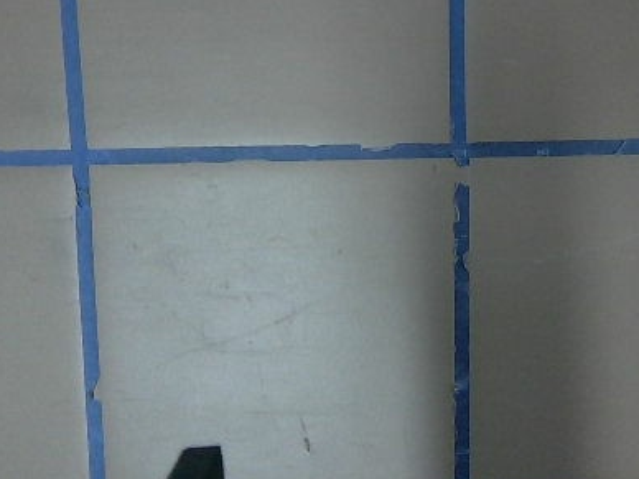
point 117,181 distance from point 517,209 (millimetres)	255
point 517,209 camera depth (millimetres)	482
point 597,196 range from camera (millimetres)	477
